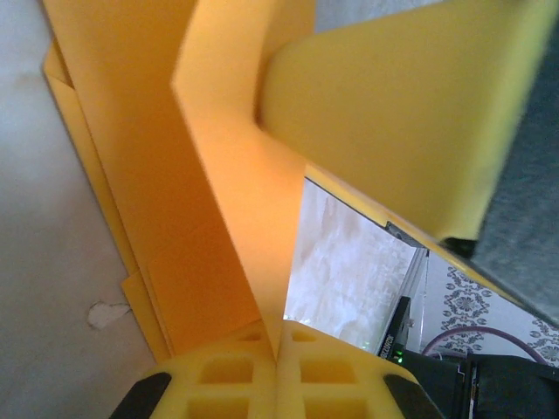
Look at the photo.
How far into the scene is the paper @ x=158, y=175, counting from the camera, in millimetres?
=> Somewhere near 72 millimetres.
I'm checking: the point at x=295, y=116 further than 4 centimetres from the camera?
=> yes
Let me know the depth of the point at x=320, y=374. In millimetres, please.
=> Somewhere near 72 millimetres.
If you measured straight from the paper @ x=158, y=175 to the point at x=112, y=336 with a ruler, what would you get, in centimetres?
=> I get 3.5 centimetres.
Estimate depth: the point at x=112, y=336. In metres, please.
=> That's 0.071 metres.
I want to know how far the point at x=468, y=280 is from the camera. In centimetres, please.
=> I'd estimate 57.9 centimetres.
